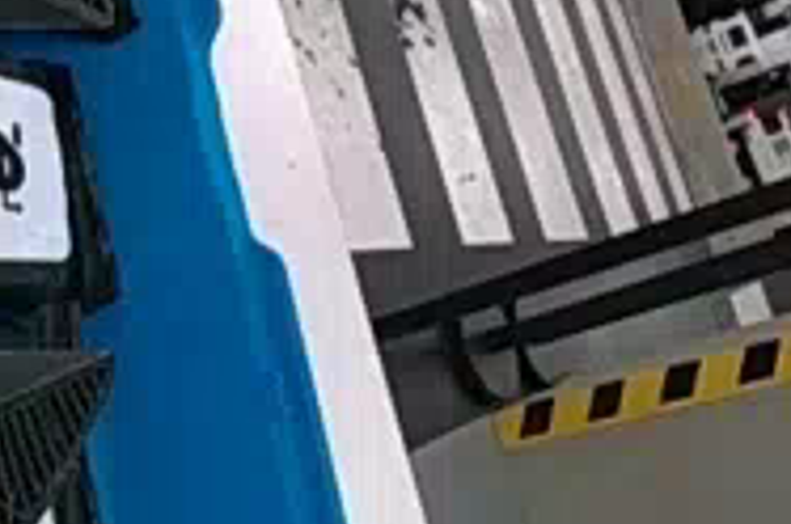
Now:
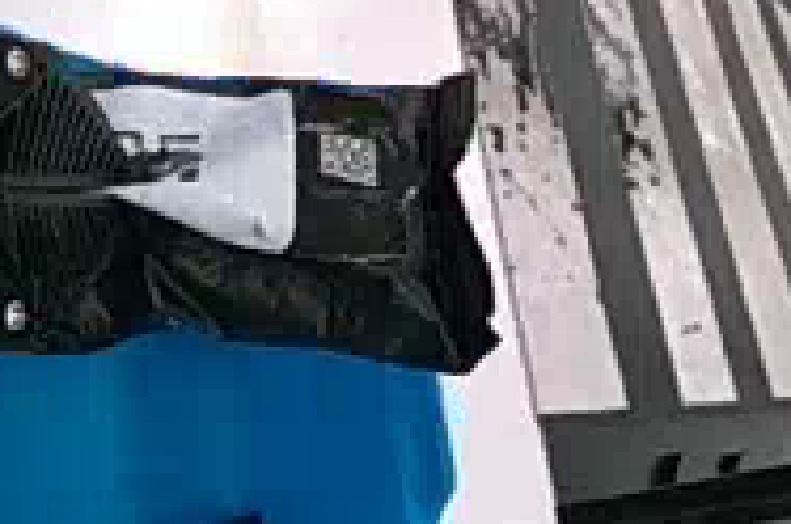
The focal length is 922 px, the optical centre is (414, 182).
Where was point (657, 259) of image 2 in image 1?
[434, 114]
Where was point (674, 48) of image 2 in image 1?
out of view
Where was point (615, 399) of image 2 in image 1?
[401, 239]
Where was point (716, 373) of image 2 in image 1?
[493, 217]
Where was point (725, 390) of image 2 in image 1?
[501, 232]
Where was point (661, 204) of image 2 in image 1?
[436, 63]
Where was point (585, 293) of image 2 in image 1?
[366, 142]
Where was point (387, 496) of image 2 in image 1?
[163, 23]
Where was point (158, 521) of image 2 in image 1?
out of view
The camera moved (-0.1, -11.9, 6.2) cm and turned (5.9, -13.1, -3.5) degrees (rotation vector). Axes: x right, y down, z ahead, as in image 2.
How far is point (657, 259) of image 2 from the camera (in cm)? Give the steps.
Match in image 1: (434, 114)
Lens distortion: small
With the camera's turn undone = (434, 114) rotated by (-5.9, 13.1, 3.5) degrees = (651, 217)
Shift in y = 217 − 259 = -42 px
Pixels from centre = 217 − 182 = 35 px
Depth = (focal length × move down − pixels from centre × move ahead) ÷ shift = (922 × (-11.9) − 35 × 6.2) ÷ (-42) = (-10971.8 − 217) ÷ (-42) = -11188.8 ÷ (-42) = 266.4 cm
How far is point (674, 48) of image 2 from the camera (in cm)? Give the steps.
Match in image 1: out of view, so can't triangulate
Depth by eye ≈ 344.1 cm
